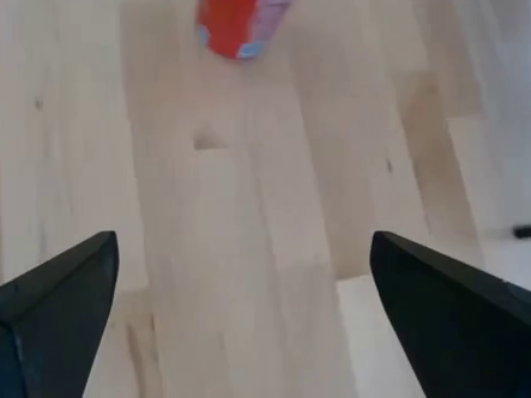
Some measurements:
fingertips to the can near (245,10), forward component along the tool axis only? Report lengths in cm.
~19.1 cm.
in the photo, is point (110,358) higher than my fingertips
No.
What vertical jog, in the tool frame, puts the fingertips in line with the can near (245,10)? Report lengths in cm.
Up 7.2 cm.
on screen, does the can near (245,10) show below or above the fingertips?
Above.
